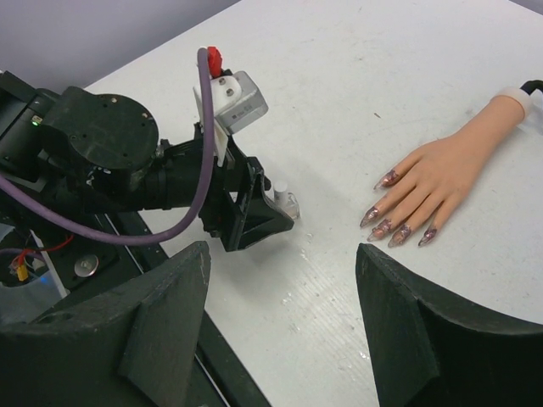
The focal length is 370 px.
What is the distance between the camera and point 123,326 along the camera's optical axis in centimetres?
7.1

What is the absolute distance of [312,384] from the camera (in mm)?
364

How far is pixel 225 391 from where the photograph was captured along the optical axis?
0.38 meters

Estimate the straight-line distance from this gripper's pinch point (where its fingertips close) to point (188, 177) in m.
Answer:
0.19

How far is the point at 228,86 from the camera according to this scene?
29.0 cm

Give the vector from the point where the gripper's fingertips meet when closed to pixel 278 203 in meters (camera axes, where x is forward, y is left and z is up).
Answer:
(0.273, -0.004, 0.019)

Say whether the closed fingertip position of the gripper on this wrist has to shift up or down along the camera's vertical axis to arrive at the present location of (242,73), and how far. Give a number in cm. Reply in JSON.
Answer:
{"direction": "up", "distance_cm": 12.1}

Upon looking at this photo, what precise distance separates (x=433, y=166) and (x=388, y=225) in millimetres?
89

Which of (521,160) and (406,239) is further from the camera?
(521,160)

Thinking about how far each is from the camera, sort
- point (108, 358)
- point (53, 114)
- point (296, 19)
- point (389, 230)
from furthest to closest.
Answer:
point (296, 19) → point (389, 230) → point (53, 114) → point (108, 358)

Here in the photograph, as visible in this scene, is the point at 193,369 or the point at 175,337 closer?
the point at 175,337

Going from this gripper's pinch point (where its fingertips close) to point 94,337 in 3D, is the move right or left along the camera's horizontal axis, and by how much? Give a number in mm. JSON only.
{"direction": "left", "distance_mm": 33}

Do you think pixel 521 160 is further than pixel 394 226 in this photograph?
Yes

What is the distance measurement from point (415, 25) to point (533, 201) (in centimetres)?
36.2

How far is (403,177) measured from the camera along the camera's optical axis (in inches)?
17.30

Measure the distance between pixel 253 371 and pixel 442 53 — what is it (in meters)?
0.54

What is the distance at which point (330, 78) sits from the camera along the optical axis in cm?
57.6

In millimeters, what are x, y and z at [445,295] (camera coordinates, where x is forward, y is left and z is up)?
(87, -42, -22)

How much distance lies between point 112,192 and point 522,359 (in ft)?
0.93

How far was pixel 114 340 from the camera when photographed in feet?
0.22

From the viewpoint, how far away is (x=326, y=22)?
2.124ft

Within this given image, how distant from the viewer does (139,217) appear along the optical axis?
49.9 cm

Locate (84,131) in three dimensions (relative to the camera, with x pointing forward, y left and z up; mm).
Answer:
(239, 119, 46)

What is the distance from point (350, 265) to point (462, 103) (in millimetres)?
299

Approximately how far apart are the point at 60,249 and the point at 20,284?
61 millimetres

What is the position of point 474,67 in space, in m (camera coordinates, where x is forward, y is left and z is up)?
(0.546, -0.312, 0.209)

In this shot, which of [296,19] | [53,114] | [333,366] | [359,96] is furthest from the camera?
[296,19]
